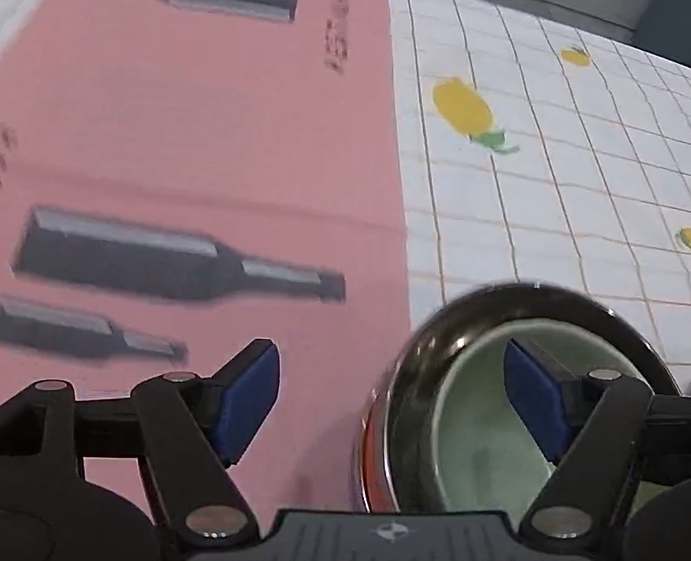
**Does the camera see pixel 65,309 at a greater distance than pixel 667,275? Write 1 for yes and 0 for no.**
0

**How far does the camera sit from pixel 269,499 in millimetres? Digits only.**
236

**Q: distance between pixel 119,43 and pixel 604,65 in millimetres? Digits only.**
444

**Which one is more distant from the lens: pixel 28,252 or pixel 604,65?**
pixel 604,65

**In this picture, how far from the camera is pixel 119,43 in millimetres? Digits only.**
367

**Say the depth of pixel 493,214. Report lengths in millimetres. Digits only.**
357

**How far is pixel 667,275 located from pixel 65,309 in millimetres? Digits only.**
372

